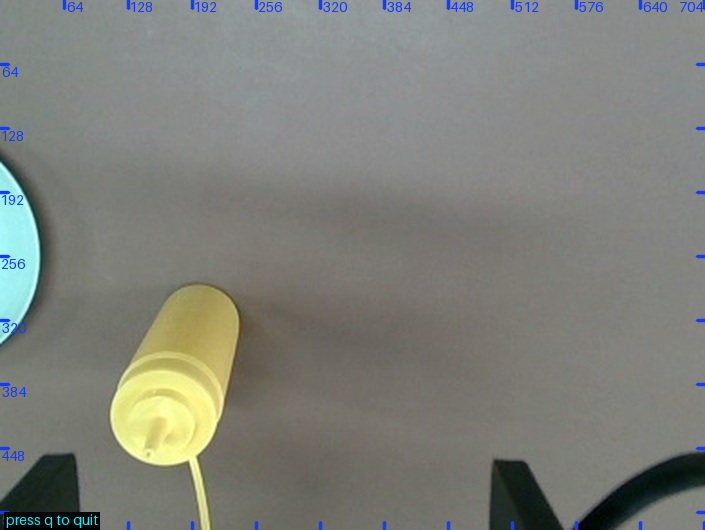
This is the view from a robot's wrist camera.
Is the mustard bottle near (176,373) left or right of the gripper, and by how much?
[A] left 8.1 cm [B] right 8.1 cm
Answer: [A] left 8.1 cm
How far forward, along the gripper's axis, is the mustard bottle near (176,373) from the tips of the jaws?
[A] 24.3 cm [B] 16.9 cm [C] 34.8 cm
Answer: [A] 24.3 cm
